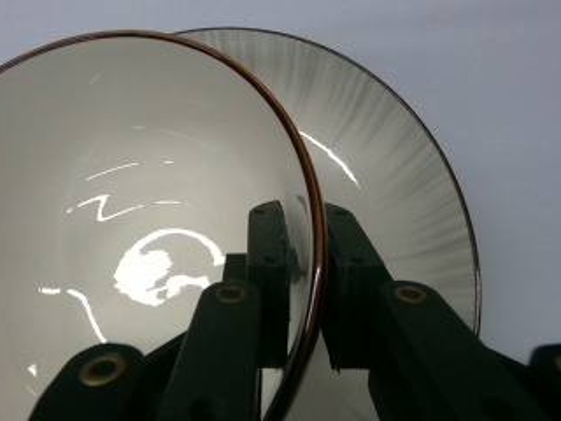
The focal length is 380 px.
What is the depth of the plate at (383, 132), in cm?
12.8
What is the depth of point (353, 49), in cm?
16.6
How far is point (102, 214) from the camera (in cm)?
12.2
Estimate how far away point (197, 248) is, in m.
0.125
